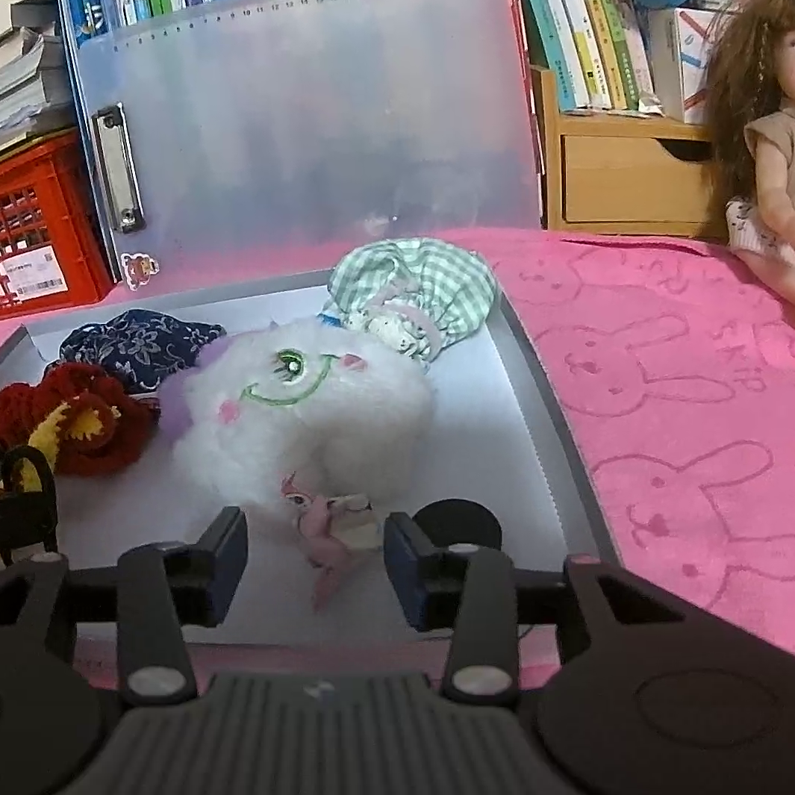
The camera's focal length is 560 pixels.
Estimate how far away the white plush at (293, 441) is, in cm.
20.5
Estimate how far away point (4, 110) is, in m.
0.352
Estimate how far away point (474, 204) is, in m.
0.381
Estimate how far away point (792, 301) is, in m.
0.255
